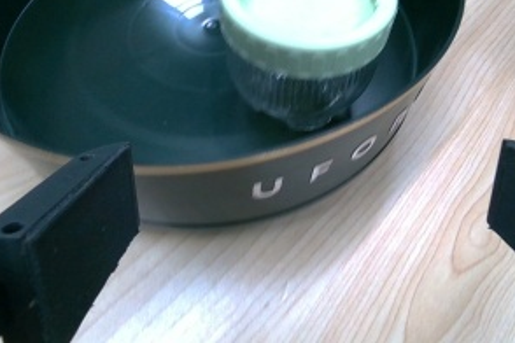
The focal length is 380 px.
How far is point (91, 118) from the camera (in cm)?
22.6
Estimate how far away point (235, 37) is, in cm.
16.5
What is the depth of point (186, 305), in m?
0.190
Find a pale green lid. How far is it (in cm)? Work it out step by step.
Position in the image: (314, 39)
Endpoints: (221, 7), (396, 7)
Apparent span = 396 - 221 = 175 px
Actual span ≈ 7.6 cm
Depth = focal length * actual span / apparent span = 380 * 7.6 / 175 = 16.5 cm
